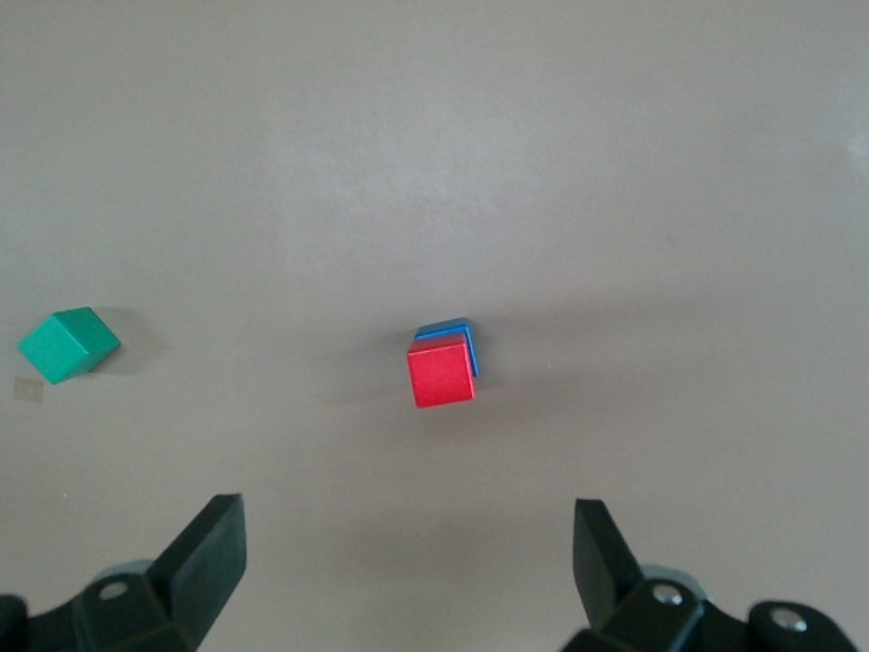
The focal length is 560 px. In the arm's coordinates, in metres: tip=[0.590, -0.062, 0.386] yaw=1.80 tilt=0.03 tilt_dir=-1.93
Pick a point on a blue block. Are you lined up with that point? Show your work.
Blue block: pixel (458, 325)
Where the gripper would land: (443, 341)
Offset right in the image ≈ 0.013 m
Offset up in the image ≈ 0.007 m
Image right, in the arm's axes = (cos(yaw), sin(yaw)) = (cos(1.80), sin(1.80)) = (-0.227, 0.974)
Image up, in the arm's axes = (-sin(yaw), cos(yaw)) = (-0.974, -0.227)
Move = offset right × image right + offset up × image up = 0.013 × (-0.227, 0.974) + 0.007 × (-0.974, -0.227) = (-0.010, 0.011) m
New position = tip + move = (0.590, -0.062) + (-0.010, 0.011) = (0.580, -0.051) m
Length of the move = √((-0.010)² + 0.011²) = 0.015 m
Lined up (within 0.02 m)? 0.015 < 0.02, so yes
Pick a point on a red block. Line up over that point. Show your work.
Red block: pixel (439, 361)
Where the gripper would land: (443, 341)
Offset right in the image ≈ -0.002 m
Offset up in the image ≈ -0.015 m
Image right, in the arm's axes = (cos(yaw), sin(yaw)) = (cos(1.80), sin(1.80)) = (-0.227, 0.974)
Image up, in the arm's axes = (-sin(yaw), cos(yaw)) = (-0.974, -0.227)
Move = offset right × image right + offset up × image up = -0.002 × (-0.227, 0.974) + (-0.015) × (-0.974, -0.227) = (0.015, 0.001) m
New position = tip + move = (0.590, -0.062) + (0.015, 0.001) = (0.605, -0.061) m
Length of the move = √(0.015² + 0.001²) = 0.015 m
Lined up already (within 0.02 m)? 0.015 < 0.02, so yes
